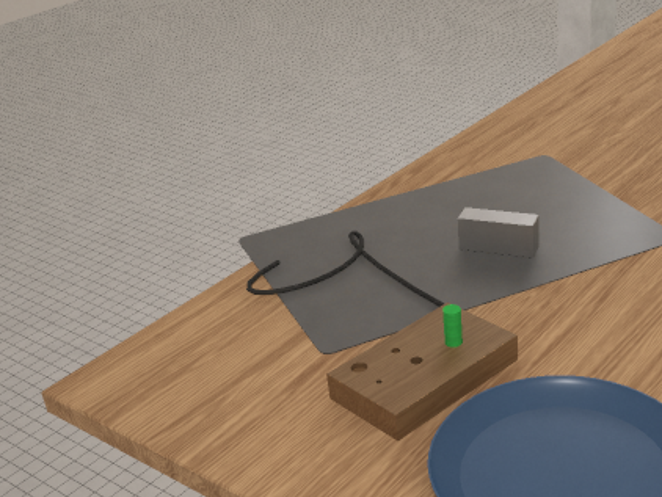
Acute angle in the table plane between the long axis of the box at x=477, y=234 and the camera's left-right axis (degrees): 24
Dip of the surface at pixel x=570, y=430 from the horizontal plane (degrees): 0
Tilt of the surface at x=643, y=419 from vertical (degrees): 60
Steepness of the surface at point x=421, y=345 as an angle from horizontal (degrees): 0
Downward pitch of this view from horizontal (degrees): 28
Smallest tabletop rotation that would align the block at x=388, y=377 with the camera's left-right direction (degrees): 40
